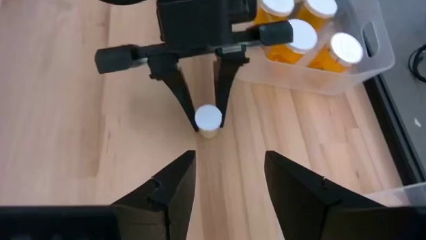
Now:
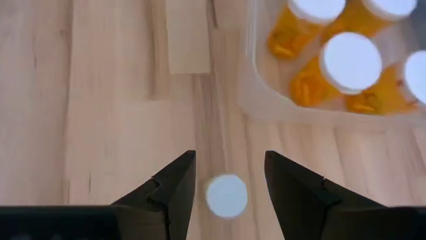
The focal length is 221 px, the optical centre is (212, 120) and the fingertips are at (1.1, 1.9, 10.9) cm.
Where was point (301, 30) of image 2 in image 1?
[269, 20]
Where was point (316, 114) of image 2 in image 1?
[282, 69]
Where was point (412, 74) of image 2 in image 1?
[335, 44]
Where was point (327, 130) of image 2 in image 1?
[286, 91]
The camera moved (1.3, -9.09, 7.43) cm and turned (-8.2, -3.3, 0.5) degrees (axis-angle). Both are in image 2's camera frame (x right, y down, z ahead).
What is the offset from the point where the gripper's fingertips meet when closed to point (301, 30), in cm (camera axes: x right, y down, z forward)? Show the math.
Match in image 1: (269, 20)
Lens distortion: small
Without the rotation = (269, 20) rotated by (8.2, 3.3, -0.5) degrees = (287, -24)
Shift in y = -24 - 30 = -54 px
Pixels from centre = -24 - 120 = -144 px
Depth = (focal length × move down - pixels from centre × move ahead) / shift = (221 × (-9.09) - (-144) × 7.43) / (-54) = (-2008.89 - (-1069.92)) / (-54) = -938.97 / (-54) = 17.4 cm
Right of the camera = (x - centre x) × depth / focal length = (301 - 212) × 17.4 / 221 = 7.0 cm
Down from the camera = (y - centre y) × depth / focal length = (30 - 120) × 17.4 / 221 = -7.1 cm
Offset = (right, down, depth) - fingertips = (7.0, -7.1, 17.4) - (1.1, 1.9, 10.9) = (5.9, -9.0, 6.5) cm
Would closing now pinch that exact spot? no
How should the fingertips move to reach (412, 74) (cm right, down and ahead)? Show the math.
Match in image 1: (335, 44)
Lens distortion: small
Without the rotation = (335, 44) rotated by (8.2, 3.3, -0.5) degrees = (360, 2)
Shift in y = 2 - 74 = -72 px
Pixels from centre = 2 - 120 = -118 px
Depth = (focal length × move down - pixels from centre × move ahead) / shift = (221 × (-9.09) - (-118) × 7.43) / (-72) = (-2008.89 - (-876.74)) / (-72) = -1132.15 / (-72) = 15.7 cm
Right of the camera ≈ 14.4 cm
Down from the camera ≈ -3.3 cm
Offset = (right, down, depth) - fingertips = (14.4, -3.3, 15.7) - (1.1, 1.9, 10.9) = (13.3, -5.2, 4.8) cm
Would closing now pinch that exact spot? no
